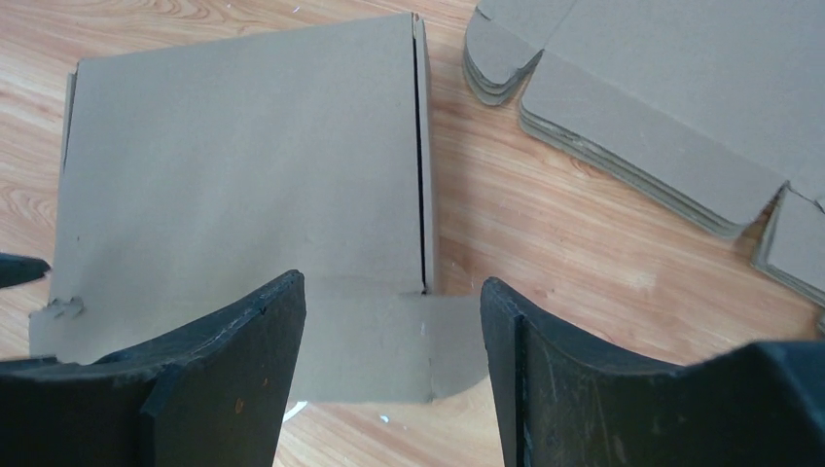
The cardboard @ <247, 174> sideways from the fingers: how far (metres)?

0.098 m left

